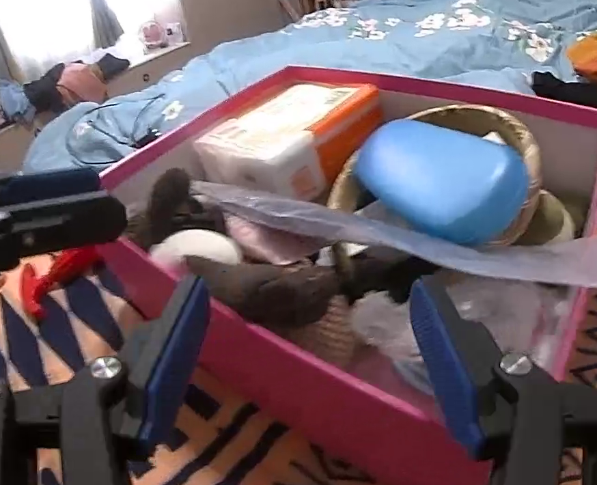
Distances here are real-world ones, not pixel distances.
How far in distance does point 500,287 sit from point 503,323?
0.016 meters

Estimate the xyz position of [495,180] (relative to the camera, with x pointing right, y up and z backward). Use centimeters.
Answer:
(8.4, 2.4, -16.4)

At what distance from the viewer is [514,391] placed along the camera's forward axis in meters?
0.071

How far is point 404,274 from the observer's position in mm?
182

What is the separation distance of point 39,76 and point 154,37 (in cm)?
77.3

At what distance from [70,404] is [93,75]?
93.22 inches

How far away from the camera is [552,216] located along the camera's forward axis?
0.211 metres

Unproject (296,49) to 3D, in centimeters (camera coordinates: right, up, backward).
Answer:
(-0.8, 48.4, -98.0)

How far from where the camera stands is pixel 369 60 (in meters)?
0.874

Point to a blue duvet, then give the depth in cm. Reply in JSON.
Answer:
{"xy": [462, 31], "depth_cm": 98.4}

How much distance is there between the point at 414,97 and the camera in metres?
0.310

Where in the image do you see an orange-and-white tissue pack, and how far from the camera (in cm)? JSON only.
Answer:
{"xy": [291, 143], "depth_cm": 27.5}

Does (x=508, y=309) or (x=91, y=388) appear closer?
(x=91, y=388)

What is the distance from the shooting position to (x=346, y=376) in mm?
131

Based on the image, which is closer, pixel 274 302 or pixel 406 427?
pixel 406 427

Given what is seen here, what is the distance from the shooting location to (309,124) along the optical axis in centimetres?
29.1

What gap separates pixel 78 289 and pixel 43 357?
7.8cm

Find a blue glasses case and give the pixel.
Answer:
[438, 184]

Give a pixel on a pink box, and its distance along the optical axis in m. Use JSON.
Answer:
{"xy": [325, 393], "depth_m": 0.147}

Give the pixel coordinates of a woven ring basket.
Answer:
[520, 140]

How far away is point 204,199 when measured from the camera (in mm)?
241
